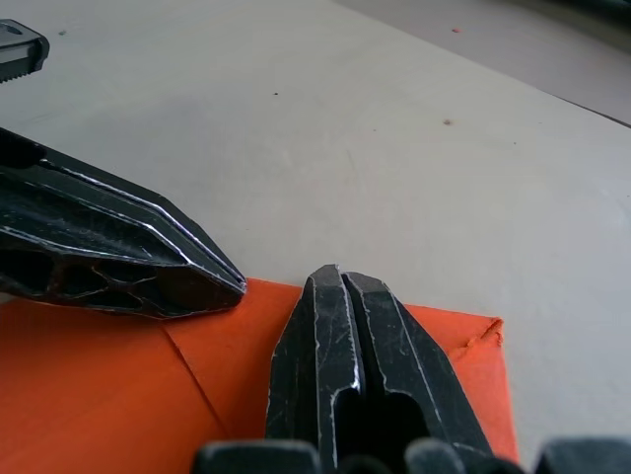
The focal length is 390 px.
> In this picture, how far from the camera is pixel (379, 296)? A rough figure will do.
Around 8 cm.
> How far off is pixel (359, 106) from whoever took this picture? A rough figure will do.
Looks like 17 cm.
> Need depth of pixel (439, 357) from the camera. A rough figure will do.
7 cm, roughly.
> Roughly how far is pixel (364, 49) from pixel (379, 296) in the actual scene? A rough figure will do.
roughly 16 cm
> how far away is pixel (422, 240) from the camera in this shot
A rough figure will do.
Maybe 12 cm.
